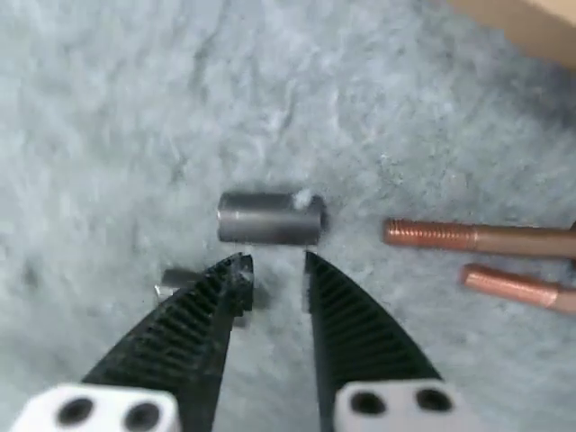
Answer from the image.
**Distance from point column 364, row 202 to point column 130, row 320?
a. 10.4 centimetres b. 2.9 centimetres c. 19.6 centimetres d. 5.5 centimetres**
a

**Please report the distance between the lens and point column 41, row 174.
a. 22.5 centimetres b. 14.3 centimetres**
b

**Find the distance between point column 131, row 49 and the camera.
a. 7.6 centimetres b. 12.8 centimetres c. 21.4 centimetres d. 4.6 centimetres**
b

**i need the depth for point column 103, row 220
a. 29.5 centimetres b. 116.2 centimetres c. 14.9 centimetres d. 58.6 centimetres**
c

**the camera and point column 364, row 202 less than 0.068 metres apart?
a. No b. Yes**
a

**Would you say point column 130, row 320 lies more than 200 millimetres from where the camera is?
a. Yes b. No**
b

